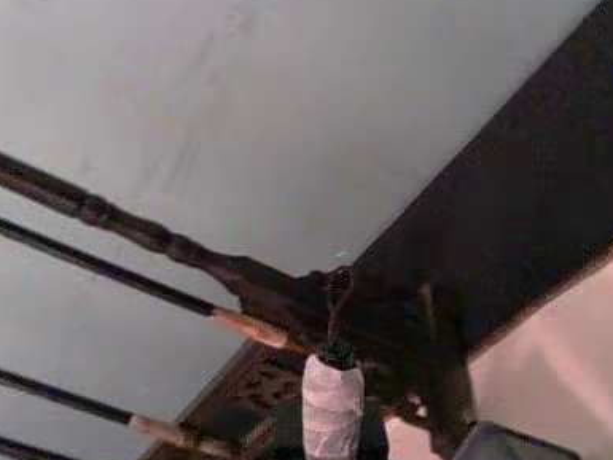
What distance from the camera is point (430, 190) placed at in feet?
1.45

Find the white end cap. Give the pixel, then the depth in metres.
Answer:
[331, 406], 0.147 metres

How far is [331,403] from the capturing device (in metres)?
0.15

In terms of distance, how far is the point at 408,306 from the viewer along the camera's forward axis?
0.34m

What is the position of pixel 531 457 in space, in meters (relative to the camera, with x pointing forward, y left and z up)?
(0.221, -0.079, -0.080)

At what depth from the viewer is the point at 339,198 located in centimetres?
47.1

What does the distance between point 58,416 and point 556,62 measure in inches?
25.19

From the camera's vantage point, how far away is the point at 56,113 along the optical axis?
0.42 meters

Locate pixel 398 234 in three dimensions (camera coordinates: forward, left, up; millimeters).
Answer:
(460, -67, -3)

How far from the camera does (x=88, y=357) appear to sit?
631 mm

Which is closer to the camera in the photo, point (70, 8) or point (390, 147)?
point (70, 8)

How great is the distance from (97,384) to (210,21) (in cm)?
44.5

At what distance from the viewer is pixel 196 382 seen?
2.153 ft

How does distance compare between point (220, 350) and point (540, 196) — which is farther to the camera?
point (220, 350)

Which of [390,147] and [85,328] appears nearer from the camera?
[390,147]

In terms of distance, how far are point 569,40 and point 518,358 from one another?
0.19 m

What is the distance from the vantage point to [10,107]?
422mm

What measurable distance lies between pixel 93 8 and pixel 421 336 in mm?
269
